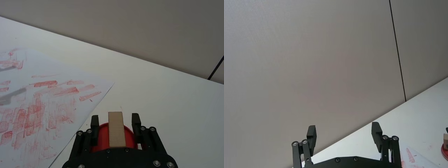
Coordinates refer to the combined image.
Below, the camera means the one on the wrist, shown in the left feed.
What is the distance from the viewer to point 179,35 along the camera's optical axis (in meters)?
0.303

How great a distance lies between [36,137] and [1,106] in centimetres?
8.8

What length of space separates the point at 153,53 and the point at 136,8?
113mm

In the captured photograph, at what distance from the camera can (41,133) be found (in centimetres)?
18.6

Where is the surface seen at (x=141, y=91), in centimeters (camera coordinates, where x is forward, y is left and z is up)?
(26.1, -5.5, -1.4)

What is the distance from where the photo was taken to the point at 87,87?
258 mm

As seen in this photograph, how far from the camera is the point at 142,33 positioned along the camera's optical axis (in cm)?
33.3

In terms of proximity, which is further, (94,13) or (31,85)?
(94,13)

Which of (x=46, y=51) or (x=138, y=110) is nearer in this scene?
(x=138, y=110)

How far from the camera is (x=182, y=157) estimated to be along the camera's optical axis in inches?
6.99

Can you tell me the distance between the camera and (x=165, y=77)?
298 mm

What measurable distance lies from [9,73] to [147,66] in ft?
0.954

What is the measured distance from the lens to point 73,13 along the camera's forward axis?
0.375m

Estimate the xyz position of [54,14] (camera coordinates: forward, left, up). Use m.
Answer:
(0.401, 0.170, 0.206)

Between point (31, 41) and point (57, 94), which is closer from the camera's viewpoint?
point (57, 94)

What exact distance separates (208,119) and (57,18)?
0.447m

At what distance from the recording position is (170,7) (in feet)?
0.924

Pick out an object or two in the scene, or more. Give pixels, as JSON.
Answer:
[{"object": "flat red disc", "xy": [105, 138]}]
